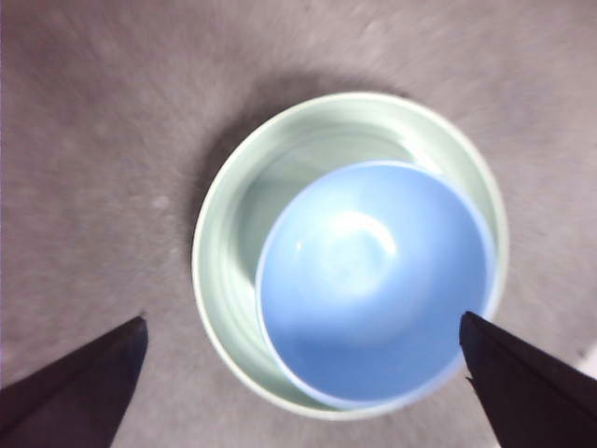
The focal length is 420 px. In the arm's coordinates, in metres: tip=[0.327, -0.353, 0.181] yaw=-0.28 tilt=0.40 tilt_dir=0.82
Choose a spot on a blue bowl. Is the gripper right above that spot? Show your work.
Blue bowl: pixel (376, 260)
Going straight down, the gripper lands at: (270, 278)
Gap right in the image ≈ 0.076 m
Gap up in the image ≈ 0.004 m
Image right, in the arm's axes = (cos(yaw), sin(yaw)) = (cos(-0.28), sin(-0.28)) = (0.961, -0.276)
Image up, in the arm's axes = (-sin(yaw), cos(yaw)) = (0.276, 0.961)
Move = gap right × image right + gap up × image up = 0.076 × (0.961, -0.276) + 0.004 × (0.276, 0.961) = (0.074, -0.017) m
New position = tip + move = (0.327, -0.353) + (0.074, -0.017) = (0.401, -0.370) m
Length of the move = √(0.074² + (-0.017)²) = 0.076 m
Lined up (within 0.02 m)? 0.076 ≥ 0.02, so no
